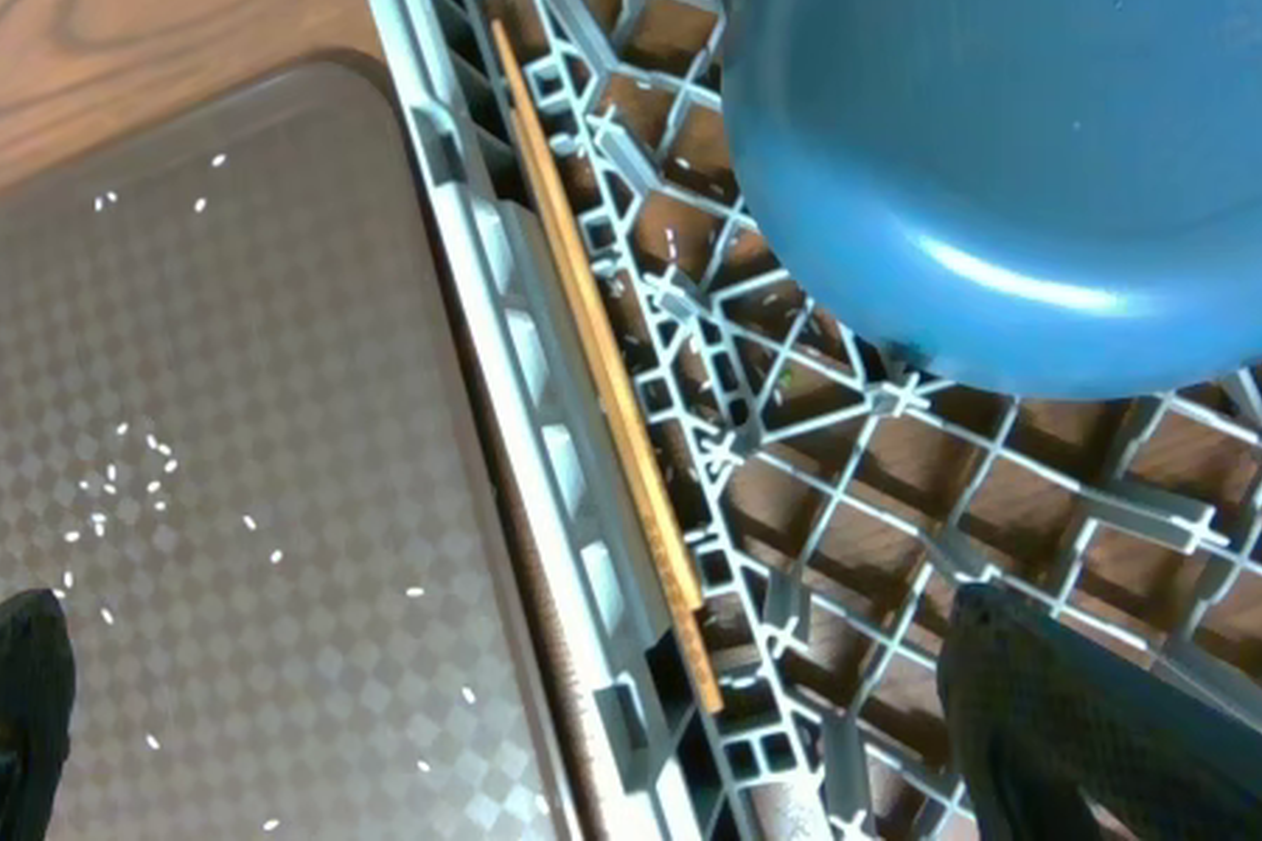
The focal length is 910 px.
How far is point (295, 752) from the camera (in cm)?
39.4
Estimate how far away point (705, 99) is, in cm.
34.3
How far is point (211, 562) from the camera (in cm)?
41.4
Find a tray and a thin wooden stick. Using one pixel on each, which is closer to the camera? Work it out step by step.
Tray: at (200, 458), depth ~ 42.0 cm
Thin wooden stick: at (649, 494), depth ~ 33.0 cm
Depths: 33.0 < 42.0
Answer: thin wooden stick
